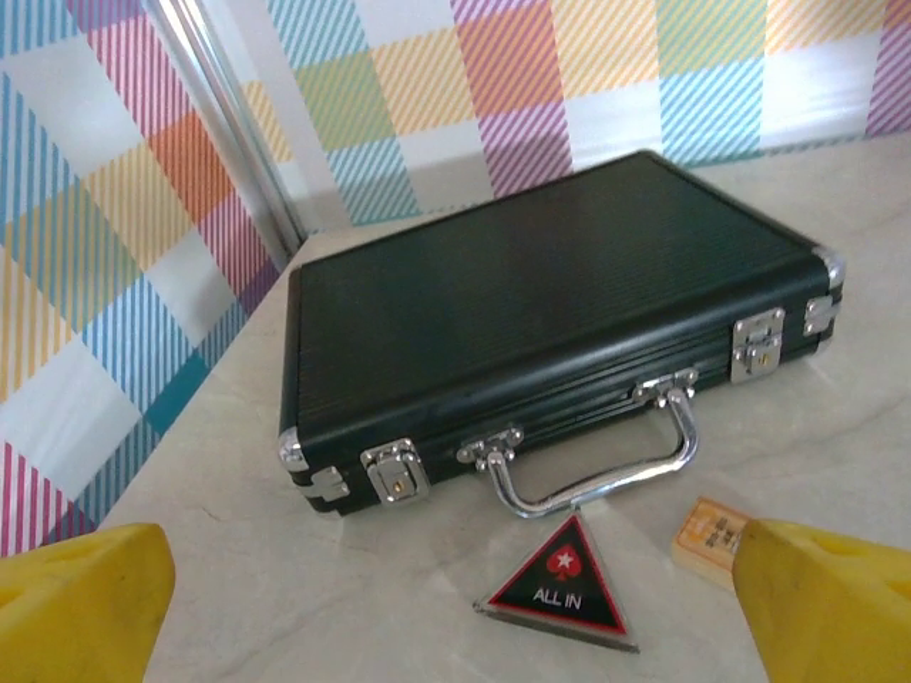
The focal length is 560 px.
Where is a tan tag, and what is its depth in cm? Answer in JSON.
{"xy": [712, 538], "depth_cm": 23.0}
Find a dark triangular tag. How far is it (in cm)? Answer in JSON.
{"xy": [562, 586], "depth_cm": 23.9}
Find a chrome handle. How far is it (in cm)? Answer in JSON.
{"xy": [598, 463], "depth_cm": 29.0}
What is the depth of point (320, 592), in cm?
27.7
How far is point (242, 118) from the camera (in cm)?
60.1
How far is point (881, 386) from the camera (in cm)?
28.3
